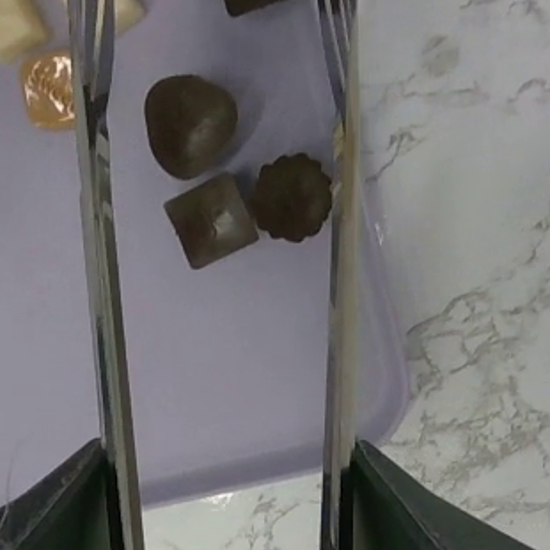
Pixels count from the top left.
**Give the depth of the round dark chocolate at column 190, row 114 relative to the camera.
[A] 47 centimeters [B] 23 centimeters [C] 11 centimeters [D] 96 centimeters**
B

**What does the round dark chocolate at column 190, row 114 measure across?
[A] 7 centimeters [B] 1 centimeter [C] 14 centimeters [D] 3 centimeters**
D

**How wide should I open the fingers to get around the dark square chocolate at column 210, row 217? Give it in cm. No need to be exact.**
3 centimeters

